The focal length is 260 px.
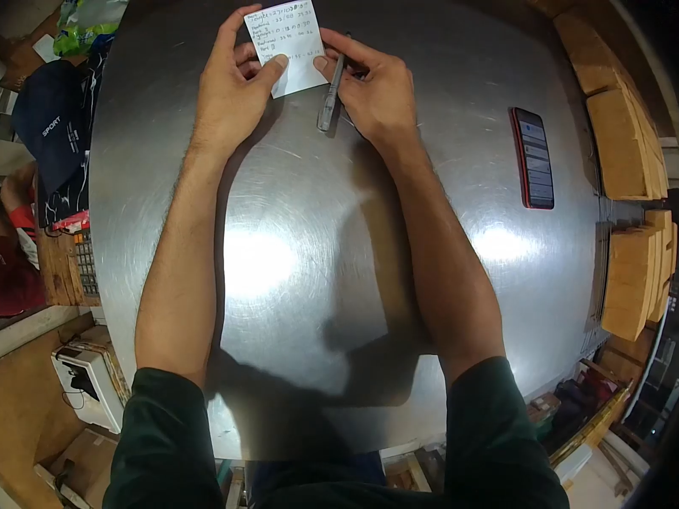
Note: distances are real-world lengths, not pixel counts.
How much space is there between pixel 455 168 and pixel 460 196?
0.036m

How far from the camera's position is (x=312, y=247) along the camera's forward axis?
0.286m

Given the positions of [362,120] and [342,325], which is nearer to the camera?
[362,120]

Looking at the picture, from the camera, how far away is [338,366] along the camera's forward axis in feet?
1.008

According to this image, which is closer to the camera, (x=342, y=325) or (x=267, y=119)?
(x=267, y=119)

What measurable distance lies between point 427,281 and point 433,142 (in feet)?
0.586

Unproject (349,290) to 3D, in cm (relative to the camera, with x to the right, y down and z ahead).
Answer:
(1.1, 4.1, 30.0)

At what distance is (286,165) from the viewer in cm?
26.9

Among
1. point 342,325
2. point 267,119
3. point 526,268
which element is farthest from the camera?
point 526,268

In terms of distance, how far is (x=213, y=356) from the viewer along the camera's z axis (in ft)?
0.918

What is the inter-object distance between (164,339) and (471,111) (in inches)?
18.80

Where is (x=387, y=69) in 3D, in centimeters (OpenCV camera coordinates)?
(5.0, -17.3, 19.7)

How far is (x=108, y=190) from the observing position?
0.227 m

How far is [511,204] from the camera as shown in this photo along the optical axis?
0.318m

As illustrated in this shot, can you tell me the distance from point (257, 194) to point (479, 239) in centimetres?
28.6

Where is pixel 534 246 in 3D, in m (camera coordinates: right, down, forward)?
(0.313, -0.013, 0.332)

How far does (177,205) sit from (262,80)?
5.59 inches

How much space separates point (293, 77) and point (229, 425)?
0.461 metres

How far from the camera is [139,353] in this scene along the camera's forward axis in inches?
7.60

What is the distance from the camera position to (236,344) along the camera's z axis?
0.283 m

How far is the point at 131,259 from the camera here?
24.6 centimetres

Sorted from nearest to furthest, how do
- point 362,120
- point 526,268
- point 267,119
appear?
point 362,120 → point 267,119 → point 526,268
